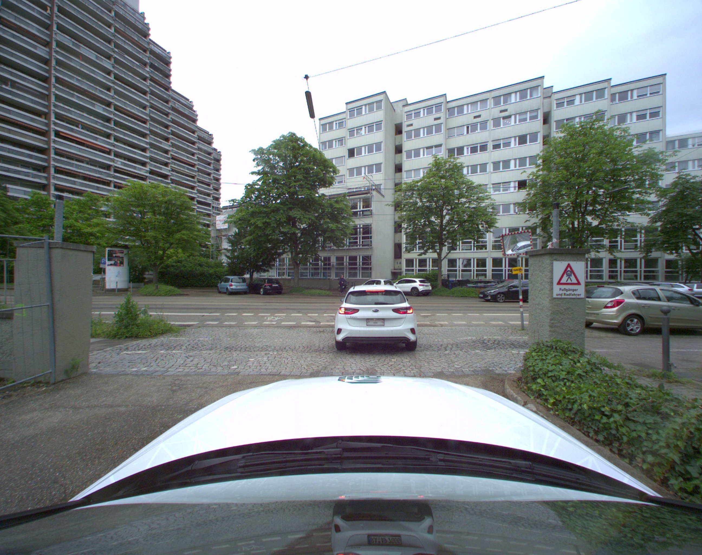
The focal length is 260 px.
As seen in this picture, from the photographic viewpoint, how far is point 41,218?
35982 millimetres

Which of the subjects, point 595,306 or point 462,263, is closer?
point 595,306

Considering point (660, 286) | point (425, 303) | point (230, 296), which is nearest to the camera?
point (660, 286)

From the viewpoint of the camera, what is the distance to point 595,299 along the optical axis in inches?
327

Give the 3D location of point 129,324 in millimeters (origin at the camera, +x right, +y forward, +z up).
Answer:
(-6057, 7014, -1275)

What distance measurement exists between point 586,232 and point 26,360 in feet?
106

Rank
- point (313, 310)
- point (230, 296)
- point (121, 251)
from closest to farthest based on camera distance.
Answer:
point (313, 310), point (230, 296), point (121, 251)

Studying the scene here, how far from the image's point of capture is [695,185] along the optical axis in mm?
23659

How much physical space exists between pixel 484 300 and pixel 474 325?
11026mm

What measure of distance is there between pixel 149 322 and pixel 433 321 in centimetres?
914

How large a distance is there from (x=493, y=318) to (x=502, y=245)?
12.2 ft

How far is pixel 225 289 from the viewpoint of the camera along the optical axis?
22.5 metres

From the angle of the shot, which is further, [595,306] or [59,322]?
[595,306]

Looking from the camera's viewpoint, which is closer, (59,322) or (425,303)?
(59,322)

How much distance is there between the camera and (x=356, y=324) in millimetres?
5393

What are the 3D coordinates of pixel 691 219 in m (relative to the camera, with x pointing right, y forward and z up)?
(30.25, 23.64, 5.05)

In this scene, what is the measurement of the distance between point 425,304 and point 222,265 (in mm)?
27000

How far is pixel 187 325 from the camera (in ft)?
30.7

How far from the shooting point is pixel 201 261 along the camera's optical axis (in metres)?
31.8

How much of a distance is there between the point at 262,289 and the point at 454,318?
16.6 meters

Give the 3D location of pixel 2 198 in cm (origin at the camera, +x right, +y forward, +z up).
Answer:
(-3534, 2629, 760)

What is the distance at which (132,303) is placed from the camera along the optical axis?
712cm

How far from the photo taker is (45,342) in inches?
143
